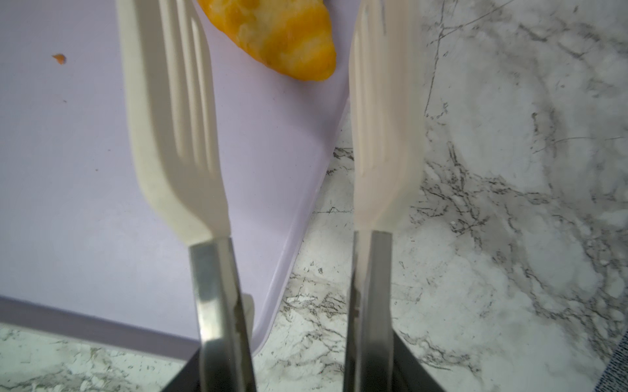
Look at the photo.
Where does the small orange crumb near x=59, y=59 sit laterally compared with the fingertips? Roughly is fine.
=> 0.15 meters left
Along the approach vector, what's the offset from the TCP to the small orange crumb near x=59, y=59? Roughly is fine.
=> Approximately 0.09 meters
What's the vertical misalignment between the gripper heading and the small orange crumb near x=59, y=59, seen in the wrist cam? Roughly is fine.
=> 0.09 meters up
